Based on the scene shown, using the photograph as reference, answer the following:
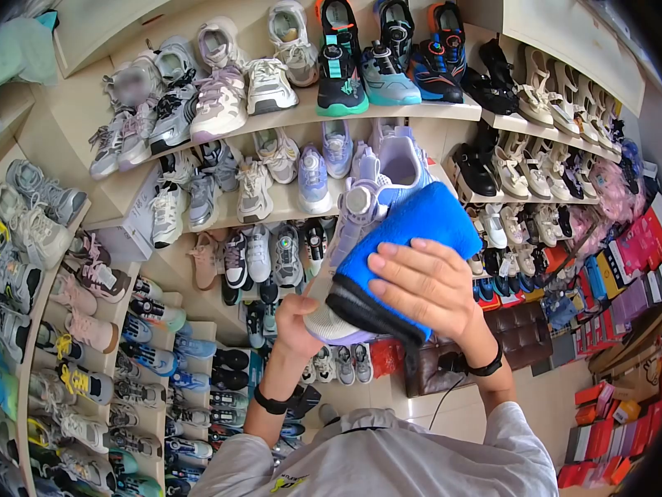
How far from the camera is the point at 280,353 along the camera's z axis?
334 millimetres

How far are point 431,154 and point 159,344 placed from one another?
4.005 feet

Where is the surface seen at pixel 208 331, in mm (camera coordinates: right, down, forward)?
(-604, 410, 1104)

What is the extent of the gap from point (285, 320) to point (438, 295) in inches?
6.72

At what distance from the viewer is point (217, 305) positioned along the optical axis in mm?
1120

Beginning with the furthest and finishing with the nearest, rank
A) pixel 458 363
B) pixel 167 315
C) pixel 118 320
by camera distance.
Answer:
pixel 167 315 > pixel 118 320 > pixel 458 363

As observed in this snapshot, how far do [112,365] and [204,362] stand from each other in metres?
0.59

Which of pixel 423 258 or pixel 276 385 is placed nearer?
pixel 423 258

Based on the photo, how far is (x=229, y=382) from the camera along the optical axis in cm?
110.5

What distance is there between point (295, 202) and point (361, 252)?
0.56 metres

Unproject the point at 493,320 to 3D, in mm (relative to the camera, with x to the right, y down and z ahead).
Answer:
(992, 421, 1263)

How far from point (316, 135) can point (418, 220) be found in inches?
26.33

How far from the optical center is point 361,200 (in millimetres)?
239

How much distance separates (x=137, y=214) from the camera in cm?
60.4

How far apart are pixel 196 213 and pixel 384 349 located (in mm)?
1263

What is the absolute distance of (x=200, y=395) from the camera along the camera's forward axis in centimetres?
91.1

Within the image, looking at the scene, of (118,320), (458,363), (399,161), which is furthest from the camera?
(118,320)

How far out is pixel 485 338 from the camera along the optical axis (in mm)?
287

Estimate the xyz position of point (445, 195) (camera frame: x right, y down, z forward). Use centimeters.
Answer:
(10.8, -4.9, 21.7)

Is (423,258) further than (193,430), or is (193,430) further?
(193,430)

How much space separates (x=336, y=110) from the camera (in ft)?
1.25

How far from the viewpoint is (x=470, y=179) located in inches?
27.30

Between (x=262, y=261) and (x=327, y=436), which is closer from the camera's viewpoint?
(x=327, y=436)
